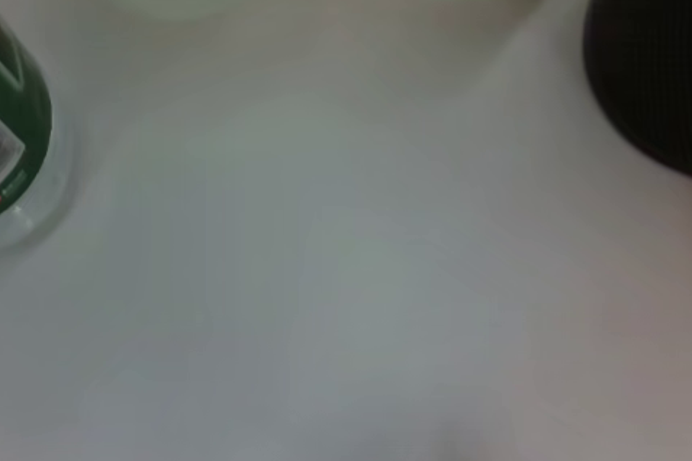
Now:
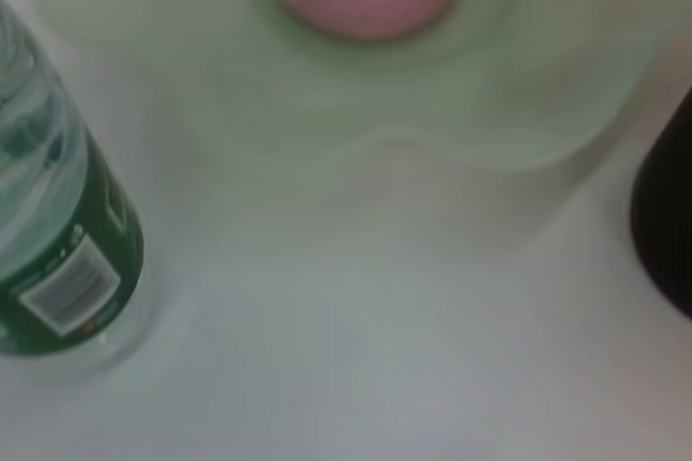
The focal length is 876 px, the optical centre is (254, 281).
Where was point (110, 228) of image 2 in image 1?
[2, 85]
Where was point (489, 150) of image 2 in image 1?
out of view
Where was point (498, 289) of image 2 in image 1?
[443, 136]
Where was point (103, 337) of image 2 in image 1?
[15, 210]
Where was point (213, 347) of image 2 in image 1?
[141, 216]
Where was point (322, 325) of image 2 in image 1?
[257, 186]
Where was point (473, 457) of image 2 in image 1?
[419, 315]
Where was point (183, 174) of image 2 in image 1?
[97, 27]
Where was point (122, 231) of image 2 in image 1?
[19, 89]
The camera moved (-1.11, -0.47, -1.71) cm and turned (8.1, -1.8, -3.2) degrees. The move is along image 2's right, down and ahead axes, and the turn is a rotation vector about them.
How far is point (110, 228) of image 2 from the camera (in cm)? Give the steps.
Match in image 1: (2, 85)
Lens distortion: small
Without the rotation = (2, 85) rotated by (-8.1, 1.8, 3.2) degrees = (44, 200)
Parallax in x = 44 - 110 = -66 px
Pixels from centre = 44 - 254 = -210 px
Depth = (focal length × move right - pixels from centre × move ahead) / parallax = (876 × (-1.11) - (-210) × (-1.71)) / (-66) = (-972.36 - 359.1) / (-66) = -1331.46 / (-66) = 20.2 cm
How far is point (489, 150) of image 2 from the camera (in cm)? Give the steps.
Match in image 1: out of view, so can't triangulate
Estimated depth ≈ 27.1 cm
